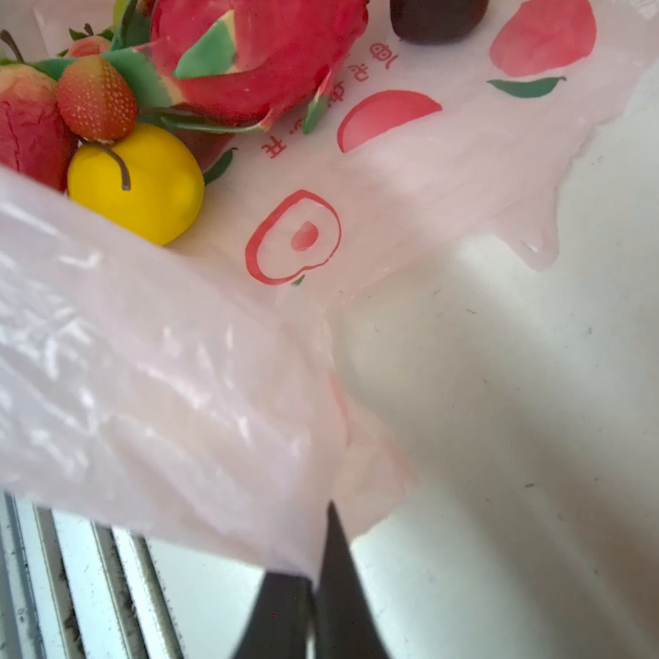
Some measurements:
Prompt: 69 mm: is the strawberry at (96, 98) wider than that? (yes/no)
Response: No

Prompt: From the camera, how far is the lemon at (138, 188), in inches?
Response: Roughly 8 in from the viewpoint.

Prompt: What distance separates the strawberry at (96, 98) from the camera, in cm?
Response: Looks like 19 cm.

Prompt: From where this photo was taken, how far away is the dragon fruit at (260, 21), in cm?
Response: The camera is 19 cm from the dragon fruit at (260, 21).

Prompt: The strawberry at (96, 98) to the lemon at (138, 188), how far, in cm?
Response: About 4 cm.

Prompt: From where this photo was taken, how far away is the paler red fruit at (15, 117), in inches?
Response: Roughly 8 in.

